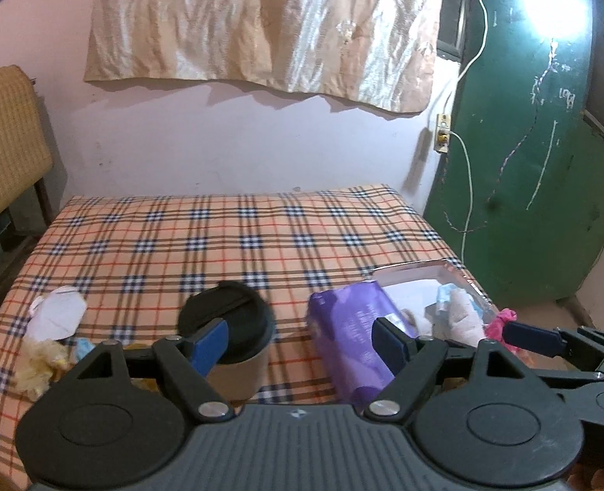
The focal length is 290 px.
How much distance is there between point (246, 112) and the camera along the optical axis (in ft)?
3.05

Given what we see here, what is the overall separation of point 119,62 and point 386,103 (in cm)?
95.6

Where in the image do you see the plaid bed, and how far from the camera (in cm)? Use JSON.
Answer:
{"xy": [223, 244], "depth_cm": 49.7}

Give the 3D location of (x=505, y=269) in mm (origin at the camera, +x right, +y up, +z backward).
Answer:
(691, -72, -812)

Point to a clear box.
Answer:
(429,281)

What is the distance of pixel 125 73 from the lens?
69.4 cm

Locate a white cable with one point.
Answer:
(469, 178)

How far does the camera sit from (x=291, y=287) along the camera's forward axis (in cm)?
44.1

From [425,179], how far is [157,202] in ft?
3.63

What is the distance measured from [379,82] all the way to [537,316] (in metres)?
1.25

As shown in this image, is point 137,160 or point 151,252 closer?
point 151,252

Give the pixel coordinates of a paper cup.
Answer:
(234, 341)

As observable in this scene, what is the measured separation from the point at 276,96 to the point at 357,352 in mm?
908

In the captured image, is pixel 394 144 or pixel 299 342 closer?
pixel 299 342

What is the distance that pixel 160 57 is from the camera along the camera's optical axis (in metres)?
0.70

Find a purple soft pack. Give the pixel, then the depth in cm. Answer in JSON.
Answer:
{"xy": [351, 341], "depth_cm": 28.2}

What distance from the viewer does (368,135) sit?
1.06 m

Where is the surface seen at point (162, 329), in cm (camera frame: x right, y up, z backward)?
(-18.5, -11.0, -34.2)

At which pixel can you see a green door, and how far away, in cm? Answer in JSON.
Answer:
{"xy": [526, 166], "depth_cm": 68.7}

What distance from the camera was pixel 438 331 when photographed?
359 mm

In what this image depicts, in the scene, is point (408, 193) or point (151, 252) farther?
point (408, 193)

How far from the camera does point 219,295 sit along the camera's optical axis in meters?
0.25

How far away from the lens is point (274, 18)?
0.72 meters
